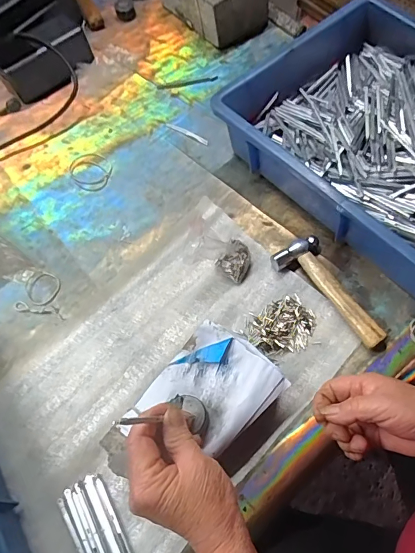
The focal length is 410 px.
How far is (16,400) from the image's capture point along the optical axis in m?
0.43

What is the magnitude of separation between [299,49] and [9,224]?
0.42 meters

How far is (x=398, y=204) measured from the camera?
1.476 feet

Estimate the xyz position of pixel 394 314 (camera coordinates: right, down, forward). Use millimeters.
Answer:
(214, 47, 430)

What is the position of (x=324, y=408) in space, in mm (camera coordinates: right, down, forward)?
(101, 115, 320)

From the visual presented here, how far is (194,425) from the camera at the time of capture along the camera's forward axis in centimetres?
34.3

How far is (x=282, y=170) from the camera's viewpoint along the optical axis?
490 millimetres

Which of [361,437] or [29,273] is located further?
[29,273]

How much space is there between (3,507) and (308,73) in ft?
2.00

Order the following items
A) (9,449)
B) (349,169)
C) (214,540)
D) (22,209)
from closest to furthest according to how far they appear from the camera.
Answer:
(214,540), (9,449), (349,169), (22,209)

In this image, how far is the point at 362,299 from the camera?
446mm

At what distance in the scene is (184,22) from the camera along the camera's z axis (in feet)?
2.40

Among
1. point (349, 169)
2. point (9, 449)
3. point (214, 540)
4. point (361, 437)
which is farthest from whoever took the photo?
point (349, 169)

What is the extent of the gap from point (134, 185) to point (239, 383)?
1.045 ft

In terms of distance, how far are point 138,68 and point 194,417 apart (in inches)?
21.51

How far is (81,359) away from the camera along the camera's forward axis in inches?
17.69

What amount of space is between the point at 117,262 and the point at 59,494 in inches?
10.29

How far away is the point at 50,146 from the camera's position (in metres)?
0.64

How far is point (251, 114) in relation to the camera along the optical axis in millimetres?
567

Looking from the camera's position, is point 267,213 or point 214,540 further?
point 267,213

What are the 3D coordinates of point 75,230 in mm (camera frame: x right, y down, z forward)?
(-153, -44, 556)

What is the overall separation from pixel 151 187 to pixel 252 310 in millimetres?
224

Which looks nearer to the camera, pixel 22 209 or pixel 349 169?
pixel 349 169
